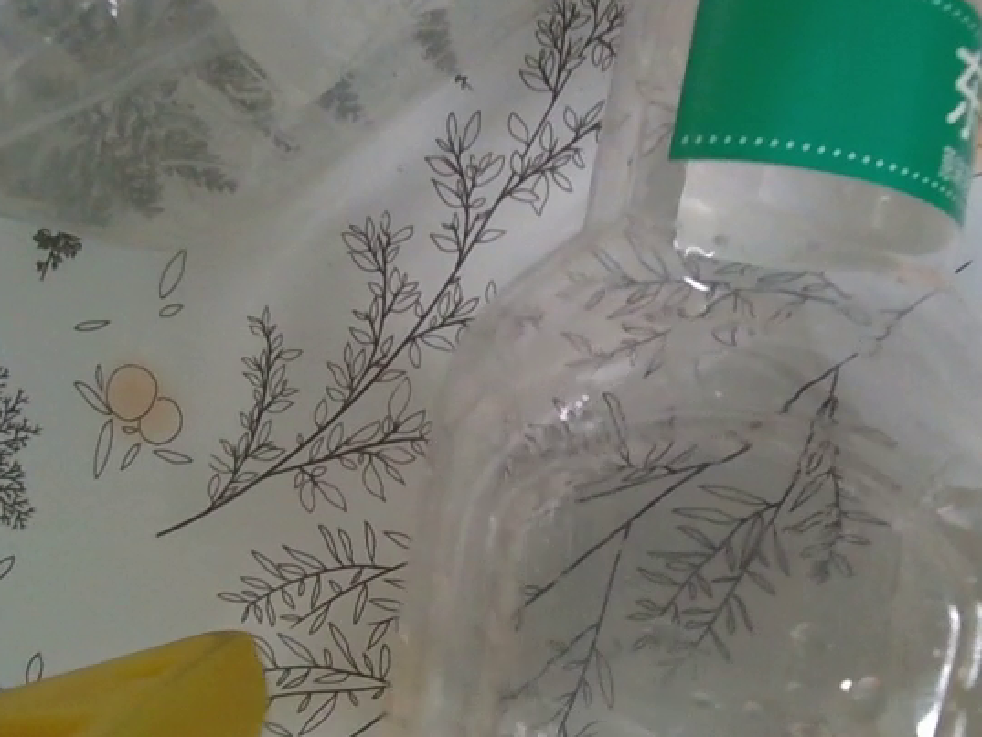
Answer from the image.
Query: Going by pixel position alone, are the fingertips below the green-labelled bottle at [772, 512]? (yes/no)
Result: Yes.
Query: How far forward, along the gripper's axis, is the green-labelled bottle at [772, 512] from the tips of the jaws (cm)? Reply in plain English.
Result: Along the tool axis, the green-labelled bottle at [772, 512] sits beyond the tool tip by 2 cm.
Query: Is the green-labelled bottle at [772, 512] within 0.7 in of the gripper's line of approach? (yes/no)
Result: No
